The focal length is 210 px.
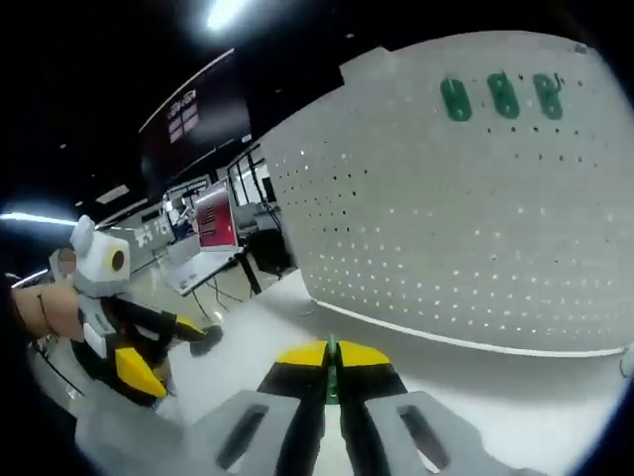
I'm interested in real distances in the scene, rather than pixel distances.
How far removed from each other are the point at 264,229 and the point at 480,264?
2845mm

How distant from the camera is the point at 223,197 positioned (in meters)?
0.64

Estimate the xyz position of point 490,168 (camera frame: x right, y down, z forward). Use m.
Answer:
(0.153, -0.072, 0.147)

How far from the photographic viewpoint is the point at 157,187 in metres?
0.60

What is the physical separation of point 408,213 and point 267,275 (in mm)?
2663

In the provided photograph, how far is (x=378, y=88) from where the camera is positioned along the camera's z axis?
183mm

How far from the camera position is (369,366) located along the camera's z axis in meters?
0.08

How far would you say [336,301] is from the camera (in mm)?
411

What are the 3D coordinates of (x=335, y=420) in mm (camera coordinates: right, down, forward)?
(6, 224, 195)

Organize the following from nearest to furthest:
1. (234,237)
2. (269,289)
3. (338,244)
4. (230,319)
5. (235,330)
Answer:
(338,244) → (235,330) → (230,319) → (269,289) → (234,237)

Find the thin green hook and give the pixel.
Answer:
(332,359)

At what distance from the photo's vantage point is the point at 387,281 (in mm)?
299

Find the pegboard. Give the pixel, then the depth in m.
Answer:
[446,229], 0.208 m

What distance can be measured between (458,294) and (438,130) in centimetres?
19.4

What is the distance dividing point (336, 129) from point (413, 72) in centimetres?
12.7

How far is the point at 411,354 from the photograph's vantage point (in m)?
0.27

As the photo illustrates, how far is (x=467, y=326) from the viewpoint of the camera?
0.23m

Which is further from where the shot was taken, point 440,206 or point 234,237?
point 234,237

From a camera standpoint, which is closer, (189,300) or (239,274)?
(189,300)
